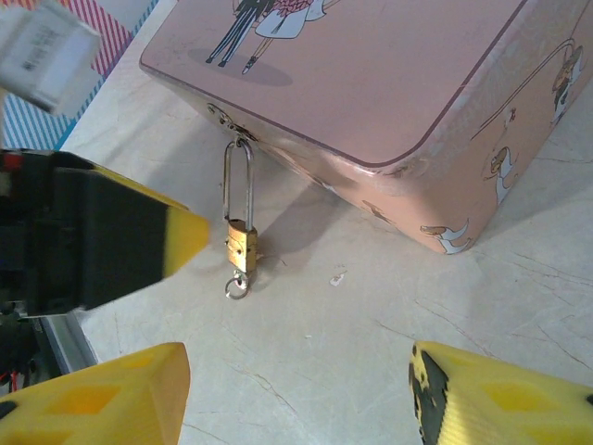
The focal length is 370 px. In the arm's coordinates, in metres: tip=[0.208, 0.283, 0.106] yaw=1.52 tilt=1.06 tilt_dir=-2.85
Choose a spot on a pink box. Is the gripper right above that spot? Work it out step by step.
Pink box: pixel (389, 83)
Spot straight below the gripper: (406, 387)
Error right in the image: about 0.035 m, after correcting for the viewing angle (in raw pixels, the point is left of the landing spot)
Error up in the image: about 0.086 m
Image right, in the arm's axes = (cos(yaw), sin(yaw)) = (cos(1.52), sin(1.52)) = (0.051, 0.999)
Image up, in the arm's axes = (-sin(yaw), cos(yaw)) = (-0.999, 0.051)
Move = error right * image right + error up * image up = 0.035 * (0.051, 0.999) + 0.086 * (-0.999, 0.051) = (-0.084, 0.039) m
Target = tip + move = (0.208, 0.283) + (-0.084, 0.039) = (0.124, 0.322) m
Length of the move = sqrt((-0.084)^2 + 0.039^2) = 0.093 m
Lined up (within 0.02 m)? 0.093 >= 0.02, so no
